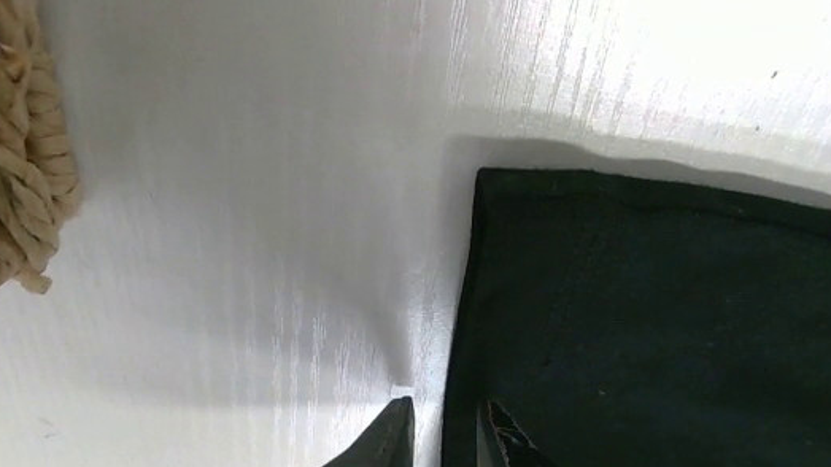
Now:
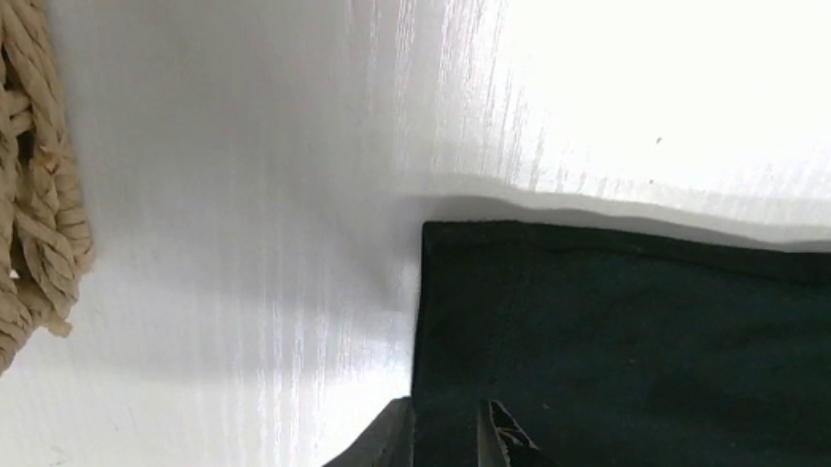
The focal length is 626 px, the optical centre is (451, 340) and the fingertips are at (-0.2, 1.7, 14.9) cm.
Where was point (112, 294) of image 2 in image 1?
[102, 245]
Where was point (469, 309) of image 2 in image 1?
[526, 276]
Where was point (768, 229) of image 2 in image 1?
out of view
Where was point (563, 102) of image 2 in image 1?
[661, 21]
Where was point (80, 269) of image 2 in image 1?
[62, 212]
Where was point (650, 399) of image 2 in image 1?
[722, 389]
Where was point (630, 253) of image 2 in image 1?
[728, 215]
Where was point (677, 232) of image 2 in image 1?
[781, 192]
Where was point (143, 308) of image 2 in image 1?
[140, 263]
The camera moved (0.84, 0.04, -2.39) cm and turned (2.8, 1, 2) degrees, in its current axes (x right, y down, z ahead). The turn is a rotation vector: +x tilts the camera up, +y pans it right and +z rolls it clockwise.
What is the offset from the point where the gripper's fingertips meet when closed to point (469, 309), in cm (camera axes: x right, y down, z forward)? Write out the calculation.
Same point in image 1: (526, 276)
Lens distortion: small
With the camera's turn undone = (526, 276) rotated by (-2.8, -1, -2) degrees = (513, 305)
Disparity in x = 513 - 469 = 44 px
Pixels from centre = 513 - 451 = 62 px
Depth = (focal length · move right - pixels from centre · move ahead) / disparity = (626 · 0.84 - 62 · (-2.39)) / 44 = (525.84 - (-148.18)) / 44 = 674.02 / 44 = 15.3 cm
Right of the camera = (x - centre x) · depth / focal length = (469 - 451) · 15.3 / 626 = 0.4 cm
Down from the camera = (y - centre y) · depth / focal length = (309 - 340) · 15.3 / 626 = -0.8 cm
From the fingertips = (right, down, depth) - fingertips = (0.4, -0.8, 15.3) - (-0.2, 1.7, 14.9) = (0.6, -2.5, 0.4) cm
Between the fingers? no
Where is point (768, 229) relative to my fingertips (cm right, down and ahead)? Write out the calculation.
Same point in image 1: out of view, so can't triangulate
Estimated depth ≈ 15.4 cm
Right of the camera = (x - centre x) · depth / focal length = (768 - 451) · 15.4 / 626 = 7.8 cm
Down from the camera = (y - centre y) · depth / focal length = (229 - 340) · 15.4 / 626 = -2.7 cm
From the fingertips = (right, down, depth) - fingertips = (7.8, -2.7, 15.4) - (-0.2, 1.7, 14.9) = (8.0, -4.4, 0.5) cm
Between the fingers? no
